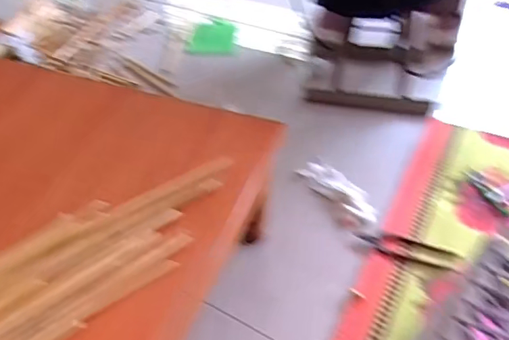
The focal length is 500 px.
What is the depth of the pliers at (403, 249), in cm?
80.2
